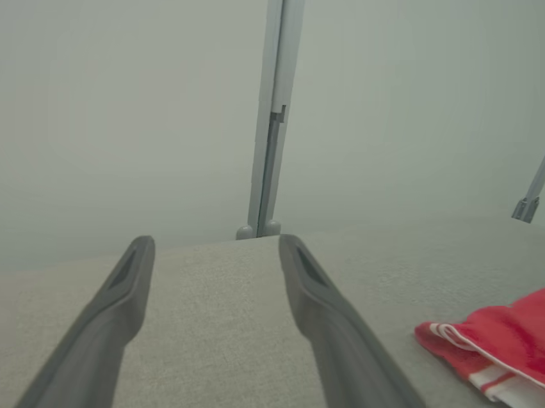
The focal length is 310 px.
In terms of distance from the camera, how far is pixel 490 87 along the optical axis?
2.903 feet

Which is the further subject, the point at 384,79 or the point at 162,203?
the point at 384,79

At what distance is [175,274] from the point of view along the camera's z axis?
0.31 m

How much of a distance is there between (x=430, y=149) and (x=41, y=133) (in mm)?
879

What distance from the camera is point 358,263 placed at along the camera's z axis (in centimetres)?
37.5

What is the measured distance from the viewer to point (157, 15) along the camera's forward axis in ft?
1.60

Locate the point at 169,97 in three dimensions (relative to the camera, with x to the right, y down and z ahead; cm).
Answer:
(-18.0, -18.8, 53.9)

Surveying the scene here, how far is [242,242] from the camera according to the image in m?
0.40

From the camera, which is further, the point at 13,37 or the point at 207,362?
the point at 13,37

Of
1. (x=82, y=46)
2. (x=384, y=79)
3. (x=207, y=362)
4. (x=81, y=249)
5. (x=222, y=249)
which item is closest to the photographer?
(x=207, y=362)

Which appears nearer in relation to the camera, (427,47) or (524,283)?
(524,283)

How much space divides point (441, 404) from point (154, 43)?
22.67 inches

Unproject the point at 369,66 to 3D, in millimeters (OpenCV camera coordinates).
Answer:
(201, -289, 713)

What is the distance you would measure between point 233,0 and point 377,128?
1.403 feet

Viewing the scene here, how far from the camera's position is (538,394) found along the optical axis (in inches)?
8.42

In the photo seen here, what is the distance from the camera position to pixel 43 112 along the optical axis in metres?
0.45

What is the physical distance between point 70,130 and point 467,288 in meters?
0.59

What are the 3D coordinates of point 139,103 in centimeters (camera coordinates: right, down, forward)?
(-22.6, -17.4, 51.8)

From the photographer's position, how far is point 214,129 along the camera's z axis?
23.58 inches

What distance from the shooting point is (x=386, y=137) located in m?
0.80

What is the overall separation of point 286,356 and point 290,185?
0.54 m

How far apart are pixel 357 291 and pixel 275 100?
0.45 meters

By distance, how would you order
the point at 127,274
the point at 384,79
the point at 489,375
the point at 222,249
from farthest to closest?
the point at 384,79 → the point at 222,249 → the point at 489,375 → the point at 127,274
